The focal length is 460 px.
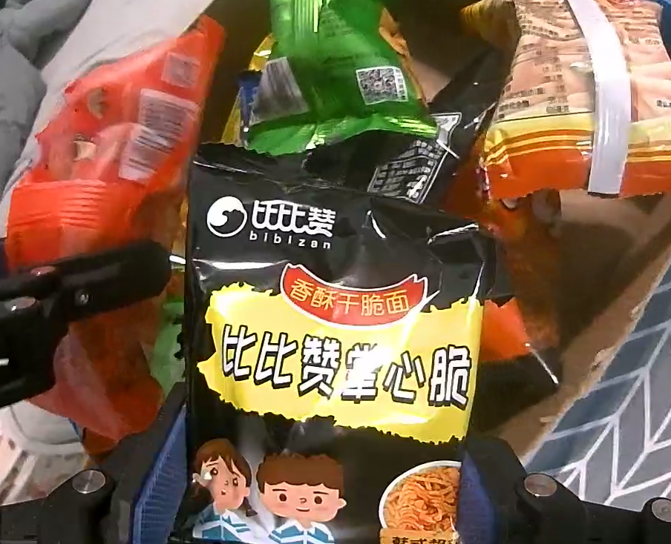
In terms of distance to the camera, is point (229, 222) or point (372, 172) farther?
point (372, 172)

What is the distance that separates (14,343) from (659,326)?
25.7 centimetres

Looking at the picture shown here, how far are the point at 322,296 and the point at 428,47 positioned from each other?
0.23m

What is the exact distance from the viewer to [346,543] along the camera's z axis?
0.285 ft

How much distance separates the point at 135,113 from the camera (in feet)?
0.40

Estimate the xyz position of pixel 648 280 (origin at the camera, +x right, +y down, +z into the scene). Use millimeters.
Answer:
(92, 2, 112)

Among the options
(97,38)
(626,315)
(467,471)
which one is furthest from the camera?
(97,38)

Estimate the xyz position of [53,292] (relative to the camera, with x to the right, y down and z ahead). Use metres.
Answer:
(-0.066, 0.005, 0.093)

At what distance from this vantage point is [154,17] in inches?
29.91

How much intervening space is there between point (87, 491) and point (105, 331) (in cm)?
6.3

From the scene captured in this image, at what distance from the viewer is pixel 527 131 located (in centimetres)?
10.8

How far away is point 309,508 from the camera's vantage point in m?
0.09

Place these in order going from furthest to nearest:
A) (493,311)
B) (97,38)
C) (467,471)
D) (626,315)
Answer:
(97,38)
(493,311)
(626,315)
(467,471)

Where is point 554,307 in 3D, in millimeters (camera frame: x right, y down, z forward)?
(80, 13, 153)

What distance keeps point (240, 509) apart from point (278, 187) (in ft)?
0.24

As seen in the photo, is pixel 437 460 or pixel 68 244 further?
pixel 68 244

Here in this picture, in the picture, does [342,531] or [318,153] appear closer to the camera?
[342,531]

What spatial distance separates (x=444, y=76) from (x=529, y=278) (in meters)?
0.16

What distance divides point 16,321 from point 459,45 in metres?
0.28

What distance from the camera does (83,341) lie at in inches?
4.57

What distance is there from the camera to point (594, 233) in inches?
8.27

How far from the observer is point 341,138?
0.513 ft

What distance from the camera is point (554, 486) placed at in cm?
7.3
